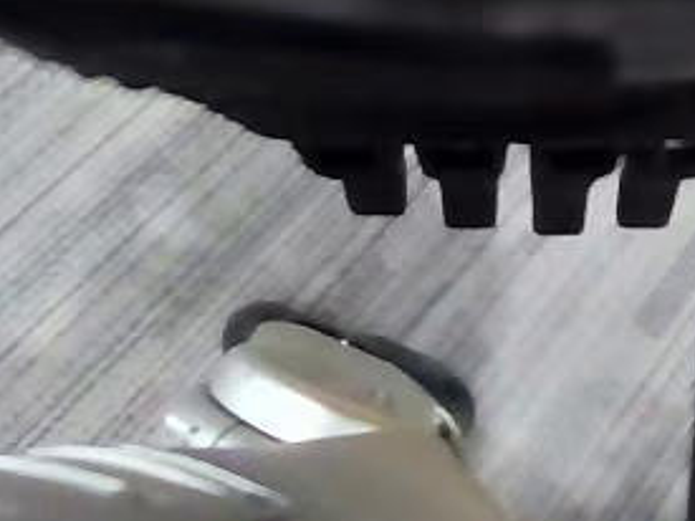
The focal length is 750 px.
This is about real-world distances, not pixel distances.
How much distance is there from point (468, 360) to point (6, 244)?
1.125 ft

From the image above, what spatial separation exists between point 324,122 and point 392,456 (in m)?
0.08

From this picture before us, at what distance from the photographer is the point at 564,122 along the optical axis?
7.2 cm

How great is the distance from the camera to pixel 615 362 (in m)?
0.58

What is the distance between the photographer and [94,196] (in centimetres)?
60.3

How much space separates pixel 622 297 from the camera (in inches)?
23.08

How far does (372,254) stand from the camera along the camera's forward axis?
591 millimetres

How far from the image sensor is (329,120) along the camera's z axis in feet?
0.25

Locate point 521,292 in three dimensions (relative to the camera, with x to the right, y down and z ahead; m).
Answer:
(0.137, 0.026, 0.584)

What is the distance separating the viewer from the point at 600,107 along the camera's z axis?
66mm

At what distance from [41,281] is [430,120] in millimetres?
571

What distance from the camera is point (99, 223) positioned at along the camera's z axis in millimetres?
602

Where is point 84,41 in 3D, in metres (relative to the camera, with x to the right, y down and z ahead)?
(-0.020, -0.017, 0.064)

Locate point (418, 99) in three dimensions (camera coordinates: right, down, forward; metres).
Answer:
(0.006, -0.015, 0.069)

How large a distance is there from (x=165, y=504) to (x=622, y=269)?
526mm

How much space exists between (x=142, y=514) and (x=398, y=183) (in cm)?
6.3

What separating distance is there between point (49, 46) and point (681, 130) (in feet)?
0.18

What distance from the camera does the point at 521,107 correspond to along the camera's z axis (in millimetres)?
68
